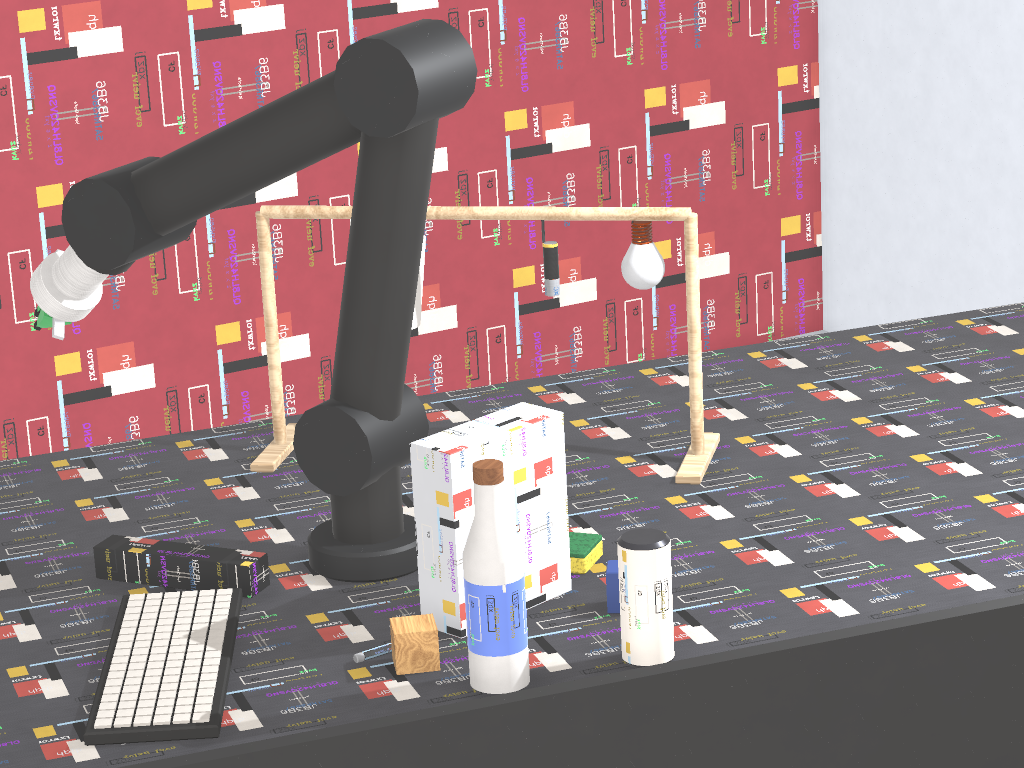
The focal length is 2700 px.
Prompt: The box at (180, 565) less wide than 10 cm? (Y/N)
Response: Y

Prompt: Determine the physical width of the block at (415, 644). Give it in cm.
Response: About 5 cm

